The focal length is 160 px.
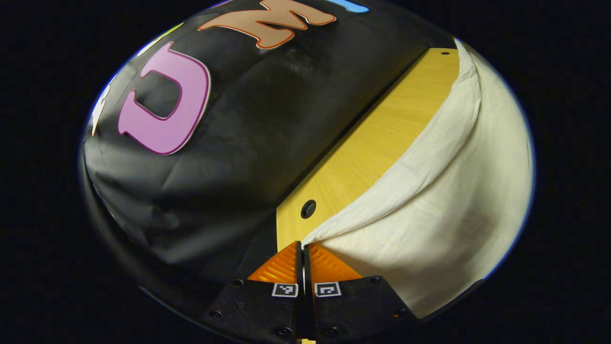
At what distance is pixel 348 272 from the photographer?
0.273 feet

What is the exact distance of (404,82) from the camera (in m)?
0.308

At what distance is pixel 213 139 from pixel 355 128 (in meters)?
0.351

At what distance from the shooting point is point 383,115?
0.326 m

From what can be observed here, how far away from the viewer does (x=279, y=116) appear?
0.303 m

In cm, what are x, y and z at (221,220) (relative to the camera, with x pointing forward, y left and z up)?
(37.8, 24.1, -14.7)

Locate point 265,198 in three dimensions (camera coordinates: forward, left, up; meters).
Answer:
(0.409, 0.111, -0.070)

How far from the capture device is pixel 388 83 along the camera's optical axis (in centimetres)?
33.3

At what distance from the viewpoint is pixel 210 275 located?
398 millimetres

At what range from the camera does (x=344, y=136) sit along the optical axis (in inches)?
15.40

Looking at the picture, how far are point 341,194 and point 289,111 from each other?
0.227 m

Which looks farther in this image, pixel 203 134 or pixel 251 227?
pixel 251 227

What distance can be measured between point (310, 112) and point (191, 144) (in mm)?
280

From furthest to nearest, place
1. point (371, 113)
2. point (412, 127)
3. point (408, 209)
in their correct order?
1. point (371, 113)
2. point (412, 127)
3. point (408, 209)

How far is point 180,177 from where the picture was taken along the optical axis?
0.915 ft

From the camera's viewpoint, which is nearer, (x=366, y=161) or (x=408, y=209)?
(x=408, y=209)

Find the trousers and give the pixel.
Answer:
(429, 200)

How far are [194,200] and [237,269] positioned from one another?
356 millimetres
